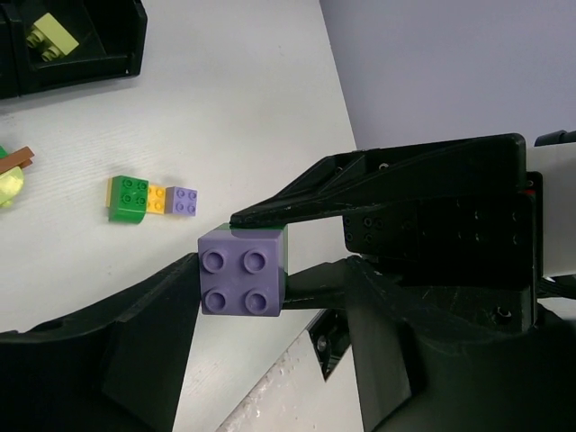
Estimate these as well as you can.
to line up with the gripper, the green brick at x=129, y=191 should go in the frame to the right.
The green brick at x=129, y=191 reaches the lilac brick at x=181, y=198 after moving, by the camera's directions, 4.0 cm to the right, 0.4 cm down and 4.9 cm forward.
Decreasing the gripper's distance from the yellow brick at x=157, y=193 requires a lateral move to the left.
